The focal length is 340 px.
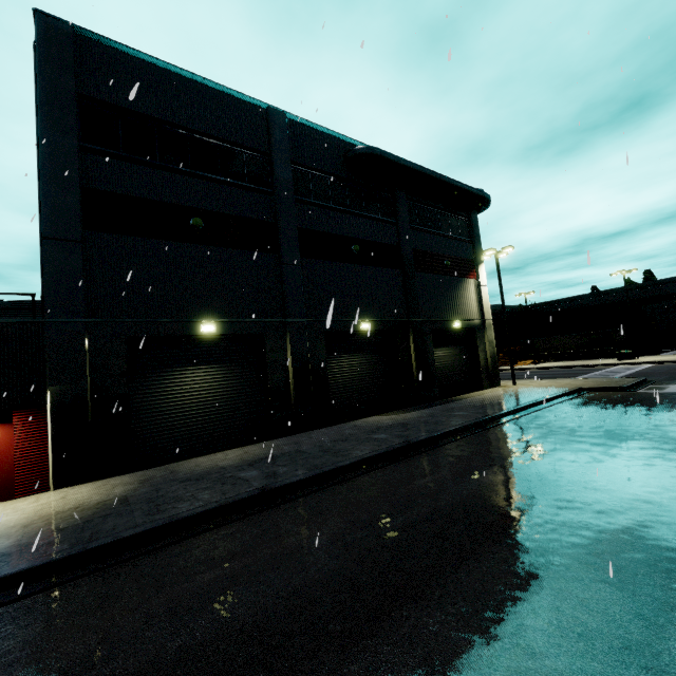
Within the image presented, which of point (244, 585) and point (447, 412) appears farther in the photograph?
point (447, 412)

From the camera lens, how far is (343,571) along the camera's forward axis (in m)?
4.94

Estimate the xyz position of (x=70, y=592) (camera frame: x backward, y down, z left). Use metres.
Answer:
(-5.12, 3.85, 4.06)

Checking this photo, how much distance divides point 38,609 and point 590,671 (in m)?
6.80

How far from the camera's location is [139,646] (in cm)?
391

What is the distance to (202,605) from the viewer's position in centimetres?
452

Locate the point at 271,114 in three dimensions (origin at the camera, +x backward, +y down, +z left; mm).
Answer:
(-15617, -10322, 3050)

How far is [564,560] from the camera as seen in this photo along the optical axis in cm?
469

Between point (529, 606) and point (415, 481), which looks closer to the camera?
point (529, 606)

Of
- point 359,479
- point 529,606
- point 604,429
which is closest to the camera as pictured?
point 529,606

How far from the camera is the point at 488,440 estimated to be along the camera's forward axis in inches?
441

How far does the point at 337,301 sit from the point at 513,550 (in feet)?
42.9

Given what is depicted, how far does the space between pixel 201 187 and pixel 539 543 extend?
14977 millimetres

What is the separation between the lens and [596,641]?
11.1ft

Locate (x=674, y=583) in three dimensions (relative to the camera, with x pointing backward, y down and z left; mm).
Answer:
(-4055, 2946, -4036)

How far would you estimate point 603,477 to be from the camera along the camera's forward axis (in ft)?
24.0

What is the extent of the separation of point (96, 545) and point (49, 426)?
569cm

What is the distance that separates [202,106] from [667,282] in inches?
2680

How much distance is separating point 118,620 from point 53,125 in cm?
1360

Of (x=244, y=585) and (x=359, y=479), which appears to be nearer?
(x=244, y=585)

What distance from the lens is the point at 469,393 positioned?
23031mm

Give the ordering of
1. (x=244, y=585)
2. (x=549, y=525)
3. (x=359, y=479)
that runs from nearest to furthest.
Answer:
(x=244, y=585)
(x=549, y=525)
(x=359, y=479)

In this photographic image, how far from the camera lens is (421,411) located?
16938 mm
